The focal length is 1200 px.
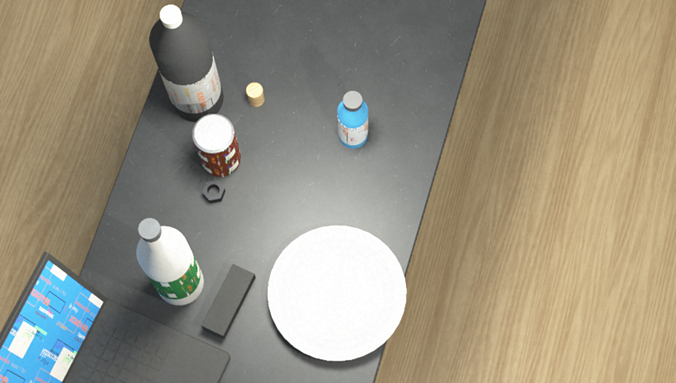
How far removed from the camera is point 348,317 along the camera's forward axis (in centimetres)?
191.0

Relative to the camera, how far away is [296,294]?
1.922m

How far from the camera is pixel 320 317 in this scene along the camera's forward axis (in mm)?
1911

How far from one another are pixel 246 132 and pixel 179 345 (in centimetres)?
37.6

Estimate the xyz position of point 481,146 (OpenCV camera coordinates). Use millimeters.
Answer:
(331, -104, 2780)

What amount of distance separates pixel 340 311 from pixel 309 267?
8.8 cm

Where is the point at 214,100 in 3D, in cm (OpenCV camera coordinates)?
(-20.3, -15.0, 198.1)

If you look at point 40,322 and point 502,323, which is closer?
point 40,322

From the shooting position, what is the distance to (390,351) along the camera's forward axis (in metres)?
2.632

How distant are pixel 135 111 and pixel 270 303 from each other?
105.7cm

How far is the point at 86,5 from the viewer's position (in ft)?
9.553

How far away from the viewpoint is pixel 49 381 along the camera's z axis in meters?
1.838

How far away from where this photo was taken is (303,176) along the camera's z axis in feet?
6.531

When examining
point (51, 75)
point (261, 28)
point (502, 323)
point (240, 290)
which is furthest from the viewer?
point (51, 75)

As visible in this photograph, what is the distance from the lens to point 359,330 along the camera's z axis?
1901 millimetres

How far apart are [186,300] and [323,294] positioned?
0.217 metres

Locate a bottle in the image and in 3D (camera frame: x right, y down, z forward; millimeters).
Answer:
[186, 64], at (-228, -191, 1807)
